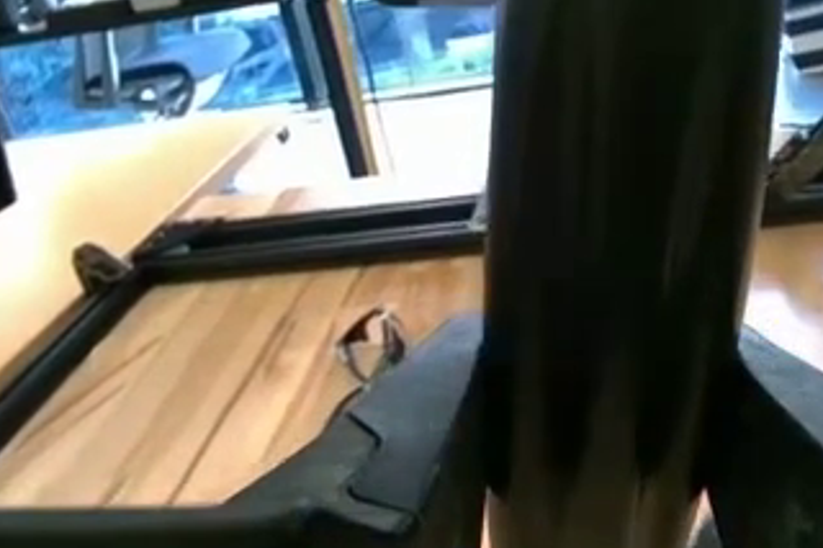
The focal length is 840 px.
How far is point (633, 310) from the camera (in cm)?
8.3
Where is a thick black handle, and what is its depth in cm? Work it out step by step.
Pixel: (633, 207)
Opposite edges: (489, 223), (750, 247)
Apparent span = √((750 − 489)² + (247 − 223)²) = 262 px
True span ≈ 2.7 cm
Distance from the camera = focal length × true span / apparent span = 840 × 2.7 / 262 = 8.7 cm
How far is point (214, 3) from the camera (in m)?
1.828
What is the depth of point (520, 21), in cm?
8.0
